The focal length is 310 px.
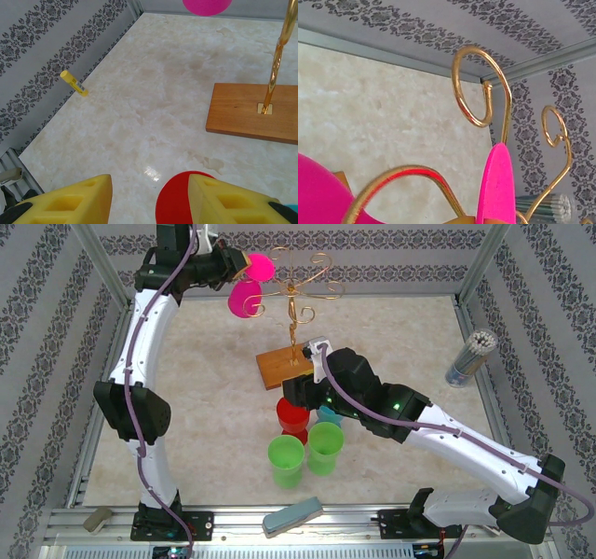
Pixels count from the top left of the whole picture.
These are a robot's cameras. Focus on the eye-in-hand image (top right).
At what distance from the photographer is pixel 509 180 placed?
0.128 metres

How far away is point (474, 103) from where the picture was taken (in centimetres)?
80.5

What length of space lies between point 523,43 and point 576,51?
0.500 ft

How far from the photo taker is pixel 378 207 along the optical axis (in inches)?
19.72

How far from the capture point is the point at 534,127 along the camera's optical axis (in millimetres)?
825

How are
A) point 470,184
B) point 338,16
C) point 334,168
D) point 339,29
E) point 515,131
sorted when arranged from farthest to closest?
1. point 515,131
2. point 470,184
3. point 339,29
4. point 338,16
5. point 334,168

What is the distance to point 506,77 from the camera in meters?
0.856

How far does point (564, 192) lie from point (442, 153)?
1.150 feet

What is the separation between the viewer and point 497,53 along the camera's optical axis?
73.8cm

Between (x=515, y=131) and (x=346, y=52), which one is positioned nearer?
(x=346, y=52)

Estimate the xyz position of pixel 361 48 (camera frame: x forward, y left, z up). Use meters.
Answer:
(0.567, 0.151, 0.112)

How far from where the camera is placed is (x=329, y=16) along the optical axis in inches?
19.16

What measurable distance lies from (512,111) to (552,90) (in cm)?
12.9

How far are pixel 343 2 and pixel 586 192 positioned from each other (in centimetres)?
66.8

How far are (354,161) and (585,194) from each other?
559 mm

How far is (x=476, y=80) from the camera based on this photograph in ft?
2.799

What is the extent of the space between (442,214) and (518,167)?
319 mm

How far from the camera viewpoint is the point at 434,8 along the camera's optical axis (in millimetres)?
505

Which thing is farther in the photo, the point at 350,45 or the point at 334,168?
the point at 350,45

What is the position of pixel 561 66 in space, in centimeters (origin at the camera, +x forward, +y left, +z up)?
(78.3, -30.0, 11.9)

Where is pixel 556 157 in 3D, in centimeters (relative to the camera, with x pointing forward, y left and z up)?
(78.2, -28.7, -12.0)

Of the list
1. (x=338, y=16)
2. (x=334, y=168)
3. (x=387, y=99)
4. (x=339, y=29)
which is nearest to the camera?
(x=334, y=168)

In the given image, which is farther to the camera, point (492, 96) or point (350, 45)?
point (492, 96)
